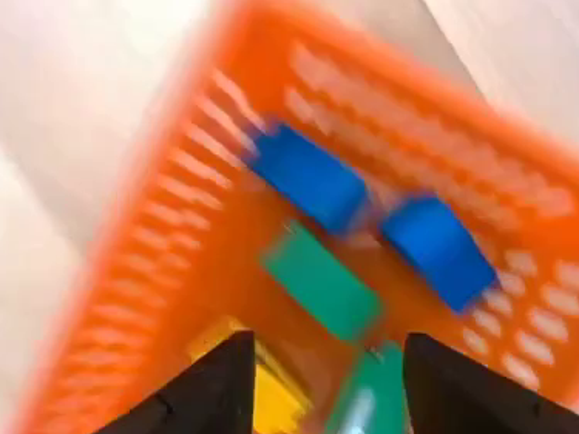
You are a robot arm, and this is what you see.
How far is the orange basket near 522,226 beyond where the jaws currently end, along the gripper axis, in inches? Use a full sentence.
Depth-wise, along the approach, the orange basket near 522,226 lies in front of the fingers by 2.0 inches.
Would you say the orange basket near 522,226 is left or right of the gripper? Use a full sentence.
Horizontally, the orange basket near 522,226 is offset from the gripper to the right.
